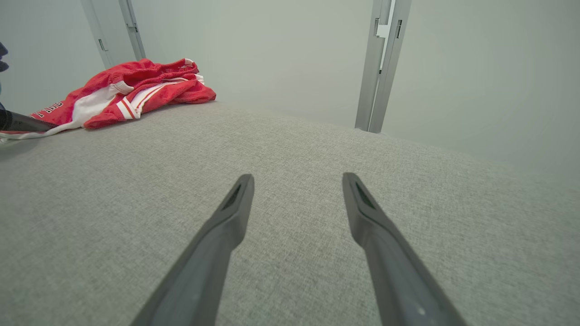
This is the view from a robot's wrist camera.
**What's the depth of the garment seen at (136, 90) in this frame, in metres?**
0.349 m

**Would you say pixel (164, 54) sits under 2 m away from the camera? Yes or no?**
yes

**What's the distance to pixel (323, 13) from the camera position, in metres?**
0.538 m

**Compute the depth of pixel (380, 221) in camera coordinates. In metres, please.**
0.076 m

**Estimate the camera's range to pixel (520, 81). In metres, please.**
0.406 m

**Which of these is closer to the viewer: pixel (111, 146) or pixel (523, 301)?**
pixel (523, 301)

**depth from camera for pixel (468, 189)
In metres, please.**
0.186 m

